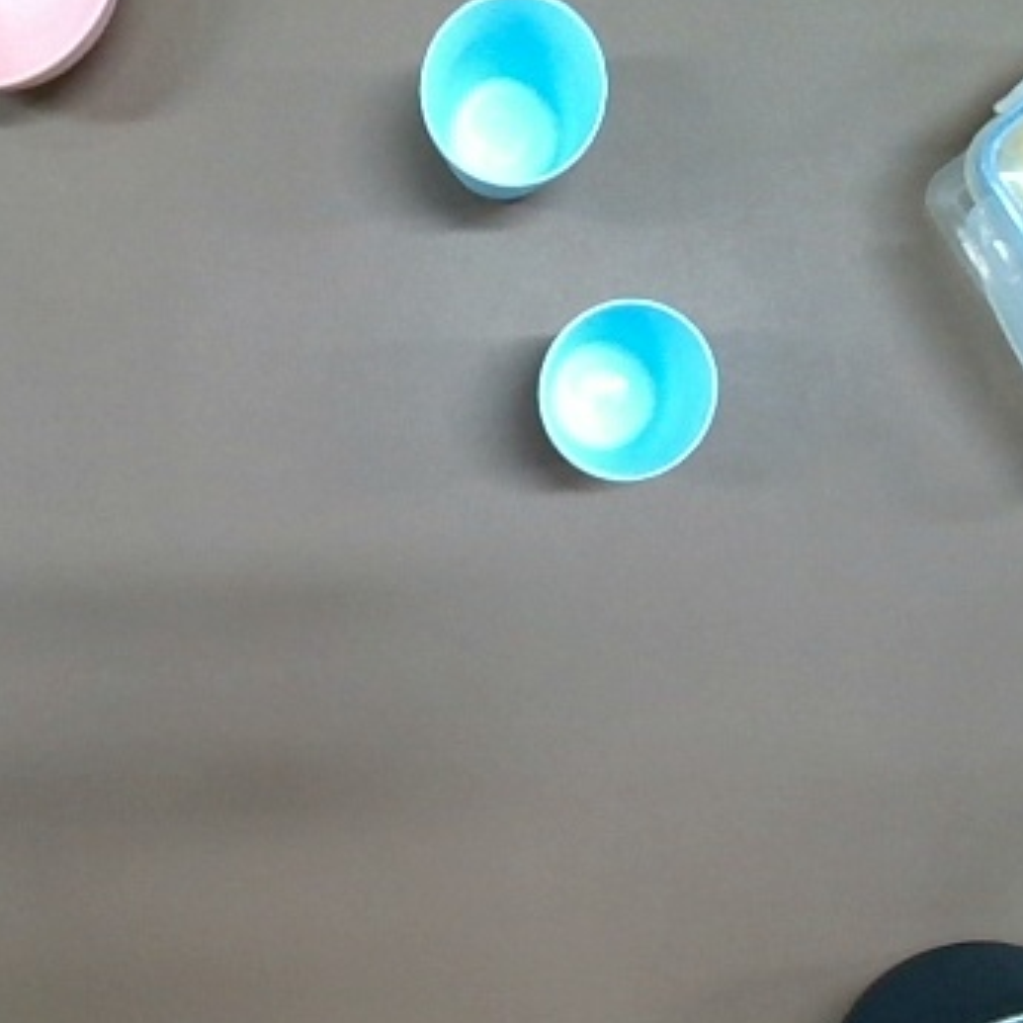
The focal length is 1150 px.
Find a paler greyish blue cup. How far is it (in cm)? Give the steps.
Pixel: (517, 63)
Edge pixels: (462, 5), (566, 171)
Span in the image = √((566 - 462)² + (171 - 5)²) = 196 px
True span ≈ 8.4 cm
Distance = focal length × true span / span in the image = 1150 × 8.4 / 196 = 49.3 cm
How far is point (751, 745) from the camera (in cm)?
60.3
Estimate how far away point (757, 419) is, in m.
0.572
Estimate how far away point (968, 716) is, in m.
0.597
